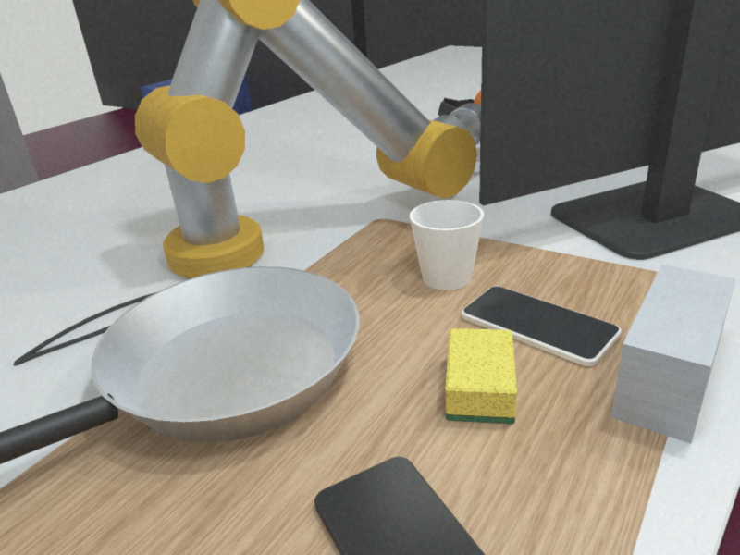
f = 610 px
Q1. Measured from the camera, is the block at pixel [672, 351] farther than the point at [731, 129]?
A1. no

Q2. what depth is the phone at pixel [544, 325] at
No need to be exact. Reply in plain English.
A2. Along the camera's viewing axis, the phone at pixel [544, 325] is 590 mm out.

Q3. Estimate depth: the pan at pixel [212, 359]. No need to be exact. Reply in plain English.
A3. The range from the camera to the pan at pixel [212, 359] is 588 mm.

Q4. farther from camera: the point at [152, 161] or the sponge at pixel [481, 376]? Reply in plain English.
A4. Of the point at [152, 161] and the sponge at pixel [481, 376], the camera is farther from the point at [152, 161].

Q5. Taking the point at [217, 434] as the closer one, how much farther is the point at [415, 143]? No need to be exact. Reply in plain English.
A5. The difference in camera distance, the point at [415, 143] minus the point at [217, 434], is 300 mm.

